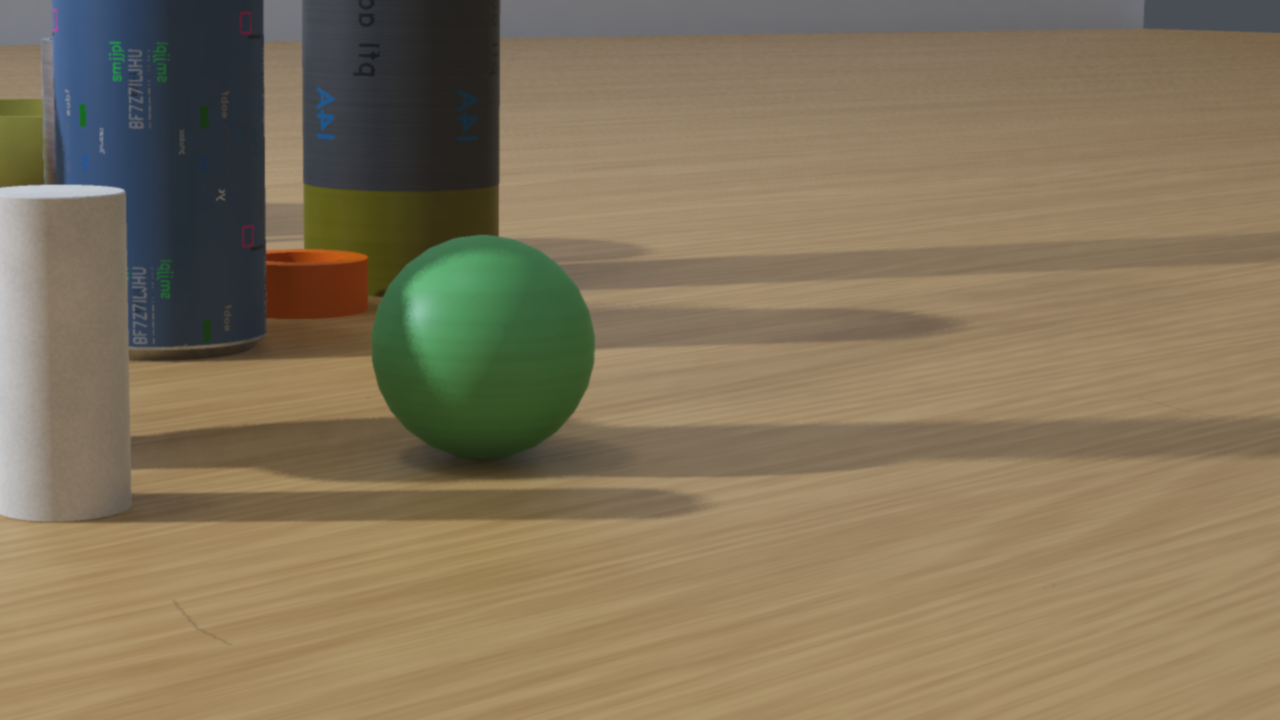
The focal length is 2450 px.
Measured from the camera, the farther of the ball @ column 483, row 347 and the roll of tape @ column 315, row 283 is the roll of tape.
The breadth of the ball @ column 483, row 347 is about 5.5 centimetres.
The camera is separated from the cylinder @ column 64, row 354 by 54.2 centimetres.
